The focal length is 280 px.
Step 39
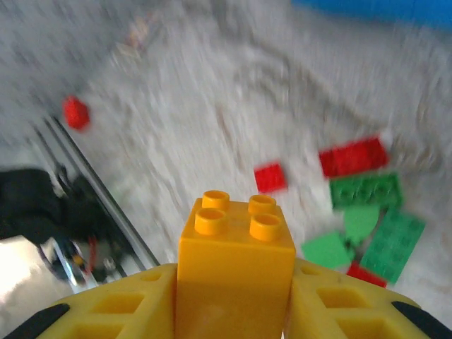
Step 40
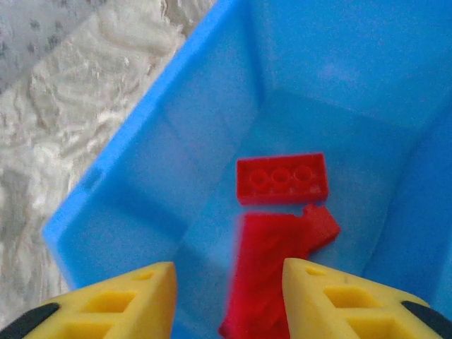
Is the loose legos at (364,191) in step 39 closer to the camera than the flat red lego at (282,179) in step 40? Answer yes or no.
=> no
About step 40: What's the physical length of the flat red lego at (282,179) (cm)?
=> 6.4
